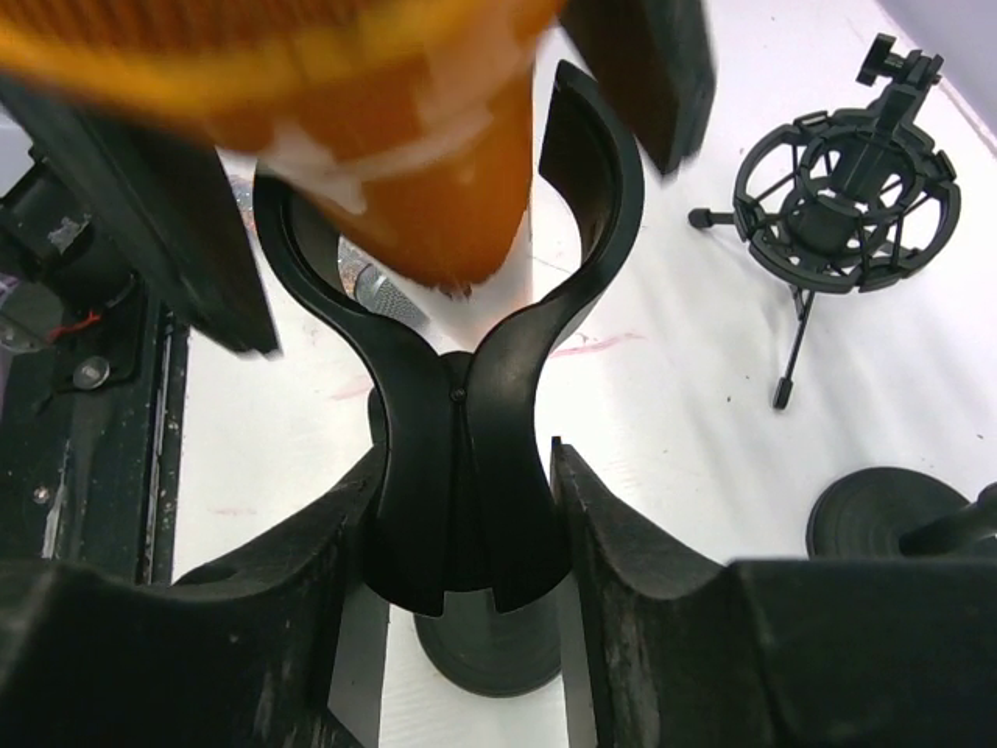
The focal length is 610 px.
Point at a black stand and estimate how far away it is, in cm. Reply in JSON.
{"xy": [829, 237], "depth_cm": 28.7}
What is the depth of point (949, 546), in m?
0.331
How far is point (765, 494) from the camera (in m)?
0.408
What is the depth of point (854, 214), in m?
0.269
